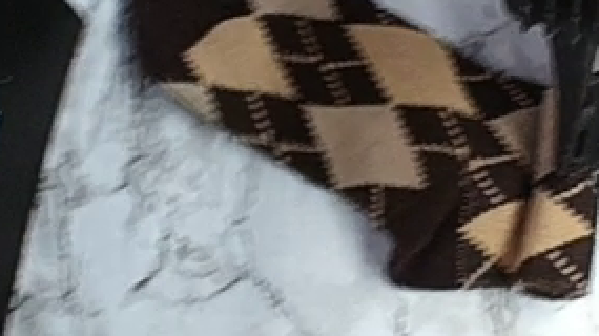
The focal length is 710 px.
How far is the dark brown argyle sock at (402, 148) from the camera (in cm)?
25.7
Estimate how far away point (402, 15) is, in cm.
27.2
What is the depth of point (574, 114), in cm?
21.9
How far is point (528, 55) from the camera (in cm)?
27.1
